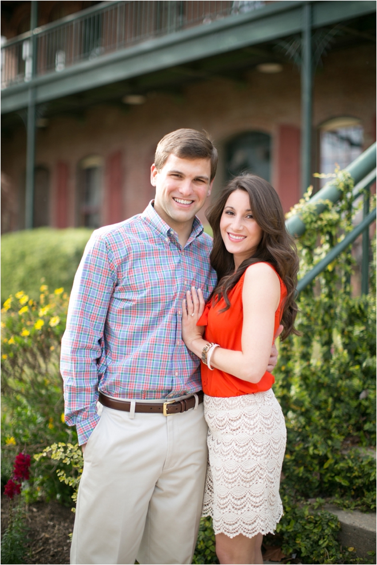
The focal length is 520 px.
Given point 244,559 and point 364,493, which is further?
point 364,493

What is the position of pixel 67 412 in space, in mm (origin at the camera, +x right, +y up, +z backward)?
(-452, -486, -1942)

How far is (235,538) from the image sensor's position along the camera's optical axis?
2.01m

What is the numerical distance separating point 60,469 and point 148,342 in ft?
4.43

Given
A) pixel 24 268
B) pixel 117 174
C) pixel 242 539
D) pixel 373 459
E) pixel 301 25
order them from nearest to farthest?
pixel 242 539, pixel 373 459, pixel 301 25, pixel 24 268, pixel 117 174

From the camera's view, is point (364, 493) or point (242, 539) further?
point (364, 493)

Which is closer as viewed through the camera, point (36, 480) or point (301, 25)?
point (36, 480)

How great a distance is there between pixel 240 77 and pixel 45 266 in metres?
5.23

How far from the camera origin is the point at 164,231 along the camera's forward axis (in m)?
2.12

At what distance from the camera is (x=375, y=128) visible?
8.41 meters

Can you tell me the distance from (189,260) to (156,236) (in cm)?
18

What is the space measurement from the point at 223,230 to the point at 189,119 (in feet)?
32.2

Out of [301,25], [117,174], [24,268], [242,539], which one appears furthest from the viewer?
[117,174]

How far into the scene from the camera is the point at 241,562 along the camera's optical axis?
2.02m

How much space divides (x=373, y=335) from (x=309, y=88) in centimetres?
481

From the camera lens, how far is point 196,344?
205 centimetres

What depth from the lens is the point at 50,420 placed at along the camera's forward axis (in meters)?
3.12

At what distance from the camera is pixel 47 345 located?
3.42m

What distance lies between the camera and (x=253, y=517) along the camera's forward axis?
1.99m

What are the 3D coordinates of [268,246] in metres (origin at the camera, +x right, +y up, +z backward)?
(0.32, 0.14, -2.09)

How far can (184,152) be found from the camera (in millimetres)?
2057

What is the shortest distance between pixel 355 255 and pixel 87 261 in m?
6.89

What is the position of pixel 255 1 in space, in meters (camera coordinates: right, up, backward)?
(1.07, 4.47, -8.27)
